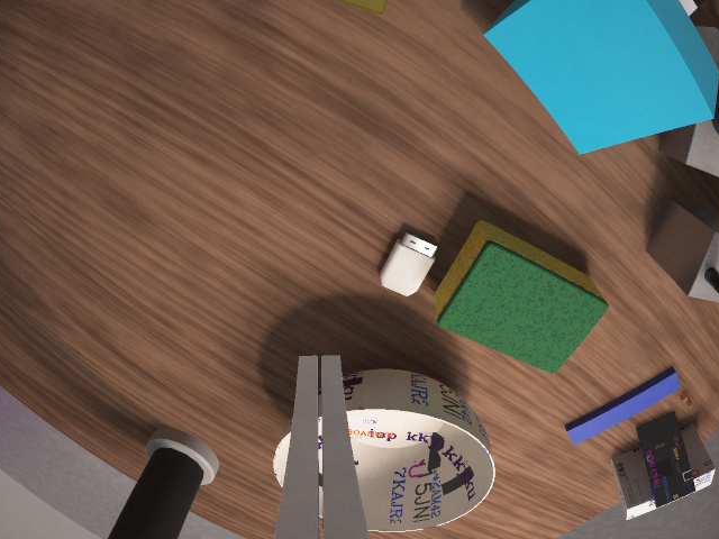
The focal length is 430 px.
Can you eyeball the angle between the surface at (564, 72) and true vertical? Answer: About 39 deg.
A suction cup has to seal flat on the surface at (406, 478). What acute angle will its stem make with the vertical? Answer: About 58 deg.
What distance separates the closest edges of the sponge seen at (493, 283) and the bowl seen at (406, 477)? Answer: About 4 cm.
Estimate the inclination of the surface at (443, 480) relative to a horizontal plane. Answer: About 66 deg.
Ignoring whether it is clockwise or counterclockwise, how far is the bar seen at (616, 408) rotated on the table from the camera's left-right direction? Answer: About 38 deg.
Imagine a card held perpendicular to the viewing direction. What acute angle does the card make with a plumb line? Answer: About 61 deg.
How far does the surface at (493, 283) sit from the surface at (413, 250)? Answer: About 6 cm.
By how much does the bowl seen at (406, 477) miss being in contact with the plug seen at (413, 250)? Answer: About 6 cm.
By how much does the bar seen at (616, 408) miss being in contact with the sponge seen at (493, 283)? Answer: About 11 cm.
